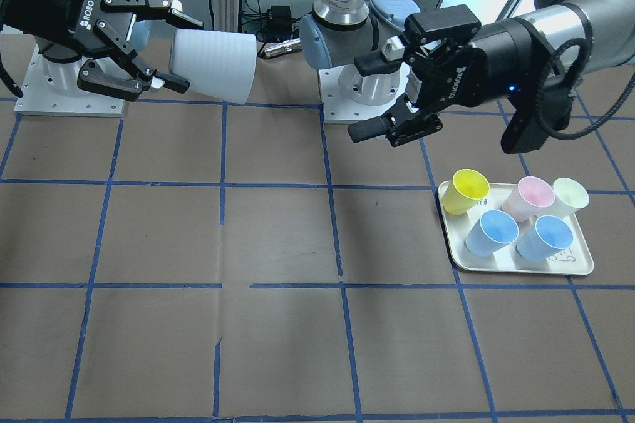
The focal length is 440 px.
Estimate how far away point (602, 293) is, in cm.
87.9
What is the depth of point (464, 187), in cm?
94.7
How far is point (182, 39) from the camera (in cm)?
44.5
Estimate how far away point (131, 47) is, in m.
0.42
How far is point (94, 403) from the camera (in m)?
0.74
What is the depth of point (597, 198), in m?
0.99
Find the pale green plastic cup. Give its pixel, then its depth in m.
(570, 197), 0.931 m
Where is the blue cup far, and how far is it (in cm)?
(550, 235), 89.0 cm
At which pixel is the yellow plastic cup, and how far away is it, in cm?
(466, 188), 94.6 cm
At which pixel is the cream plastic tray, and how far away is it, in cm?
(574, 256), 91.2 cm
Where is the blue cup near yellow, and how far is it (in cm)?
(495, 228), 89.8 cm
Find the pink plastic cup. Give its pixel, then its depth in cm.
(532, 194), 93.7 cm
